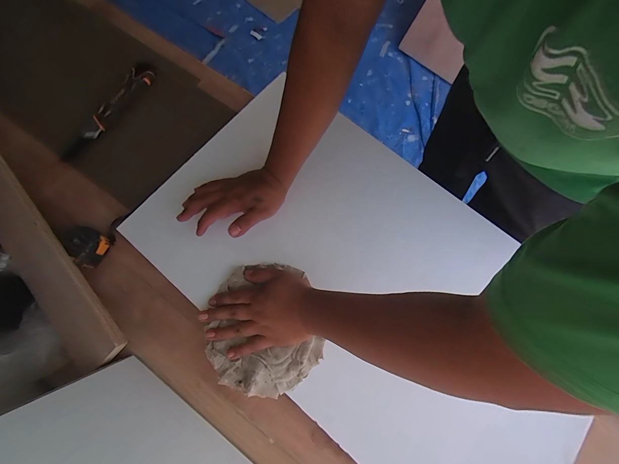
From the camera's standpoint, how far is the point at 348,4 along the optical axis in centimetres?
31.8

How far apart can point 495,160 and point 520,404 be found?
43.4 cm

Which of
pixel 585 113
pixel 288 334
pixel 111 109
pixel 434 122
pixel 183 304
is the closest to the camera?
pixel 585 113

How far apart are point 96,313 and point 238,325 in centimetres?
22.3

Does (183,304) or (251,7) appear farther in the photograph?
(251,7)

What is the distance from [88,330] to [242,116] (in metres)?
0.441

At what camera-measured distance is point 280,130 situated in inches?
17.34

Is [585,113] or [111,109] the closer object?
[585,113]

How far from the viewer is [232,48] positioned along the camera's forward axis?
1363 millimetres

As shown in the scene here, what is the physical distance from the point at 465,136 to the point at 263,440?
607 mm

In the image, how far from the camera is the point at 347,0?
316 mm

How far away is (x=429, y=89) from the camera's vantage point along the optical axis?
4.527 feet

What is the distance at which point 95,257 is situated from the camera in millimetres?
472

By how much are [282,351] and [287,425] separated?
110 mm

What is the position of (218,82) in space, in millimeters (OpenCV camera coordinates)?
(-181, -299, 579)

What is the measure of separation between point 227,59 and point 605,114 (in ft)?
4.945

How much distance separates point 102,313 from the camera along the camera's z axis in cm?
44.1

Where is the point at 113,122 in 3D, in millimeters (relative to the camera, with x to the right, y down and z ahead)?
(-365, -203, 538)

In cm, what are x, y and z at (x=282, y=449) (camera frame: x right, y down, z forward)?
(-4.0, 32.3, 42.9)

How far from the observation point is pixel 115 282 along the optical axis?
487 mm

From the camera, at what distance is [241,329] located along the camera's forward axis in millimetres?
423

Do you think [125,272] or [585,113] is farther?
[125,272]

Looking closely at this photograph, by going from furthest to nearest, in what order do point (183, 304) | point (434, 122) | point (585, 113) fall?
point (434, 122), point (183, 304), point (585, 113)
